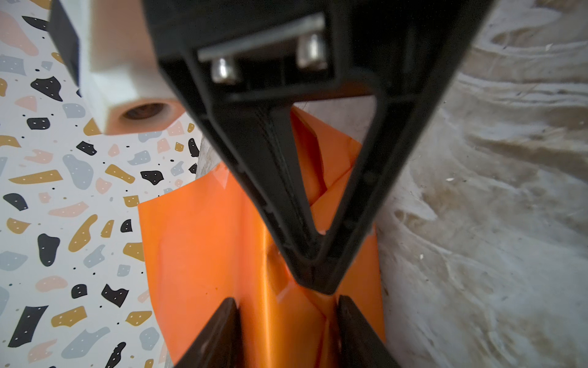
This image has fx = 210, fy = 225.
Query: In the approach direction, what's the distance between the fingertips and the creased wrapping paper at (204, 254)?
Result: 3.3 centimeters or so.
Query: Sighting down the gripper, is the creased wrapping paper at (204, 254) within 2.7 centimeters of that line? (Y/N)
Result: N
